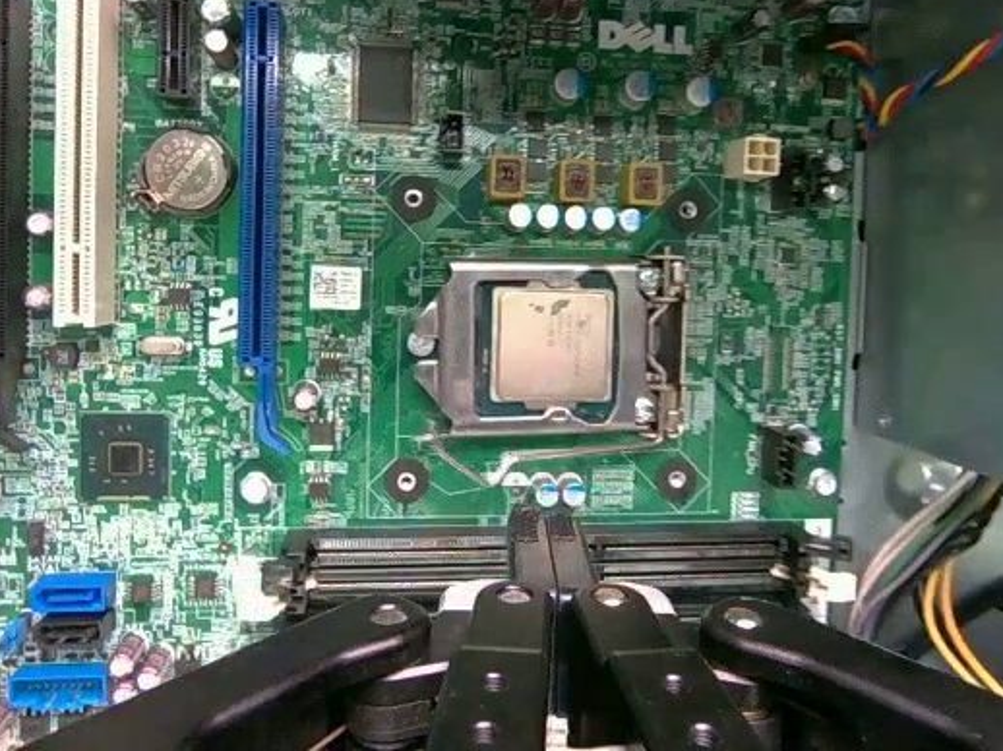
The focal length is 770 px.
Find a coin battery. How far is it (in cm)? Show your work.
Pixel: (184, 171)
Endpoints: (140, 168), (235, 176)
Apparent size = √((235 - 140)² + (176 - 168)²) = 95 px
True size ≈ 2.3 cm
Depth = focal length × true size / apparent size = 770 × 2.3 / 95 = 18.6 cm
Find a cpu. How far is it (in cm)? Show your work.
Pixel: (550, 347)
Endpoints: (493, 344), (613, 348)
Apparent size = √((613 - 493)² + (348 - 344)²) = 120 px
True size ≈ 3.2 cm
Depth = focal length × true size / apparent size = 770 × 3.2 / 120 = 20.5 cm
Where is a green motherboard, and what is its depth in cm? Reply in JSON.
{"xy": [359, 405], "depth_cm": 20.2}
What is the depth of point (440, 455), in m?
0.21
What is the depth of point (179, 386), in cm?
19.6
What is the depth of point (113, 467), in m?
0.19
